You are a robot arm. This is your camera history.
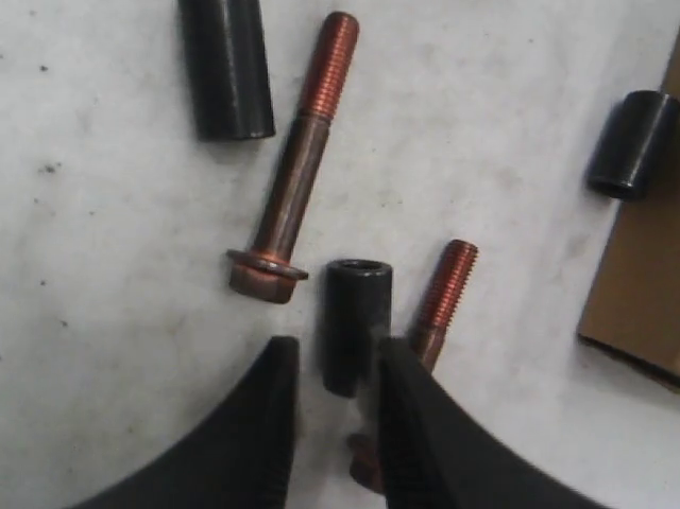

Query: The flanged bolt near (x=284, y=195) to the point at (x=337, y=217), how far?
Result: 2.1 cm
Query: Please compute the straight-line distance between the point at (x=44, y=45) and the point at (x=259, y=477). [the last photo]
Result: 9.8 cm
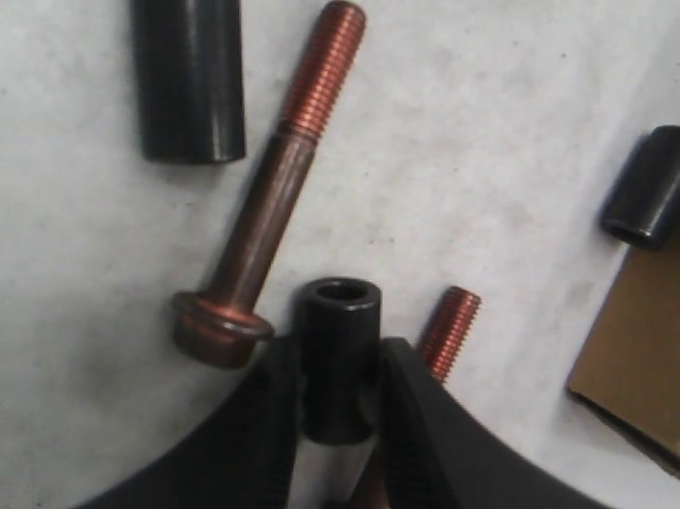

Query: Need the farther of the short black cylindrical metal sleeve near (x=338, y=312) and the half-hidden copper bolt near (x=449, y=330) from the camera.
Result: the half-hidden copper bolt
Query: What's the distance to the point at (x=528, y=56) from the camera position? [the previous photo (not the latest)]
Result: 16.4 cm
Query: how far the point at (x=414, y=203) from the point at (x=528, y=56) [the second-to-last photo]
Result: 6.0 cm
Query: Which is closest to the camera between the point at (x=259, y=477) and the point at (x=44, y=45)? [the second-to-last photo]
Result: the point at (x=259, y=477)
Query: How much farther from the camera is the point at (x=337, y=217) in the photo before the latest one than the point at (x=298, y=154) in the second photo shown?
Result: 4.3 cm
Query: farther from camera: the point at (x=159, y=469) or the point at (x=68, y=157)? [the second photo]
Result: the point at (x=68, y=157)
